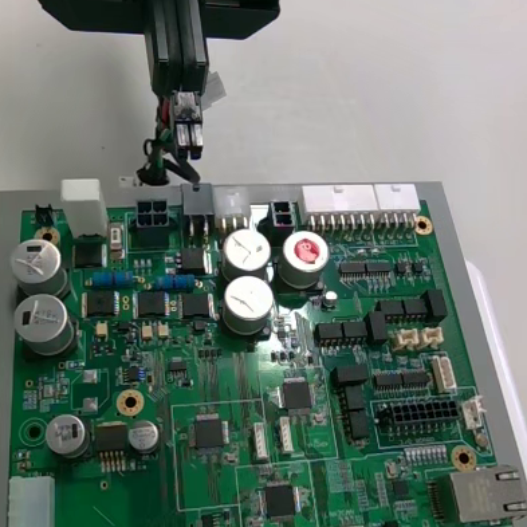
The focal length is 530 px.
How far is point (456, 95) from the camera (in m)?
0.48
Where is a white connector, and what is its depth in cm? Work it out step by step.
Pixel: (443, 370)
Edges: (439, 357), (448, 392)
Apparent size = √((448 − 439)² + (392 − 357)²) = 36 px
Real size ≈ 1.4 cm
Depth = focal length × real size ÷ apparent size = 530 × 1.4 ÷ 36 = 20.6 cm
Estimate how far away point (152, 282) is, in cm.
20.4
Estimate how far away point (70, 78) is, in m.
0.43
